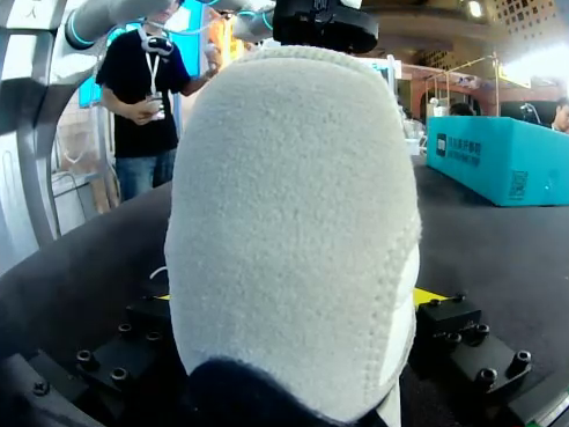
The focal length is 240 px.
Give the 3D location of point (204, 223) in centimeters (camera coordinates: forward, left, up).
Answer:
(4.7, 1.6, -0.2)

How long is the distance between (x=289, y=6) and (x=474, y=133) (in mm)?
383

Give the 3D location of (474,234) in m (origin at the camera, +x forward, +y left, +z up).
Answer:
(0.211, -0.211, -0.028)

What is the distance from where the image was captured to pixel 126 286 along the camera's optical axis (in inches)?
6.51

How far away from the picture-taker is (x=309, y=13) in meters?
0.170

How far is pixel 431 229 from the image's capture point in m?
0.235

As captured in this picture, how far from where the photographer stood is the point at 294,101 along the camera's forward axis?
4.3 cm

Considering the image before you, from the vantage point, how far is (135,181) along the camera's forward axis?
3.117 ft

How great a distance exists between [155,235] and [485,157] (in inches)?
19.91

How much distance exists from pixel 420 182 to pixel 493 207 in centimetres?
17.2

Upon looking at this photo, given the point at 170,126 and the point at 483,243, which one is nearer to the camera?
the point at 483,243

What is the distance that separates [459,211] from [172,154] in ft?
3.849

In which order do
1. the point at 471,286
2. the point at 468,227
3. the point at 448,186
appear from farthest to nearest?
the point at 448,186, the point at 468,227, the point at 471,286

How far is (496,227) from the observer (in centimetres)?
21.5

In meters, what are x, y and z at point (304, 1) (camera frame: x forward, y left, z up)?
(0.168, -0.015, 0.203)

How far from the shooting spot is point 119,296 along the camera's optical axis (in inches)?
5.98

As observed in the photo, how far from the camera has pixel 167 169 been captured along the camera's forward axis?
1091 mm

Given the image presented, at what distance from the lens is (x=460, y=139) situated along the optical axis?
381 millimetres

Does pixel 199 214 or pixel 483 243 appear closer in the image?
pixel 199 214

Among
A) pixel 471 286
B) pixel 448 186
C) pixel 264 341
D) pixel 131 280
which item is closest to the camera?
pixel 264 341

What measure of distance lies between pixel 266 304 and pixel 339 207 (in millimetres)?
22

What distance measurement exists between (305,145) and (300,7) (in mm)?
220
